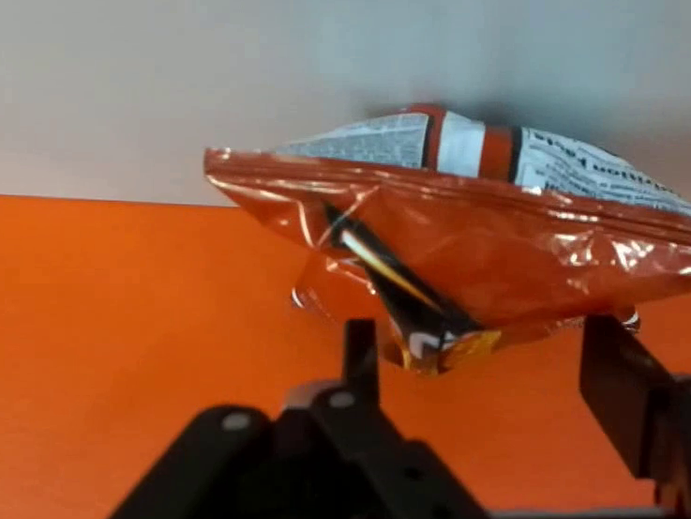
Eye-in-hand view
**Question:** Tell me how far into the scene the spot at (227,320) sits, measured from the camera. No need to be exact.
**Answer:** 276 mm

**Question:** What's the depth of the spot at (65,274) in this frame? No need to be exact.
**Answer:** 284 mm

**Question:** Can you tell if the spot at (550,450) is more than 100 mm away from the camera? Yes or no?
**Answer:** yes

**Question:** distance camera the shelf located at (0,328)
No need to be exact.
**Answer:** 275 mm

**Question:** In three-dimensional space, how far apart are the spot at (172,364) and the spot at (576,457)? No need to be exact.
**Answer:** 157 mm

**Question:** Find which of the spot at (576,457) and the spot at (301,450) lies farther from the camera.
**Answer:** the spot at (576,457)

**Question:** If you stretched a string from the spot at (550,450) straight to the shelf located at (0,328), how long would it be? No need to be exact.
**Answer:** 219 mm

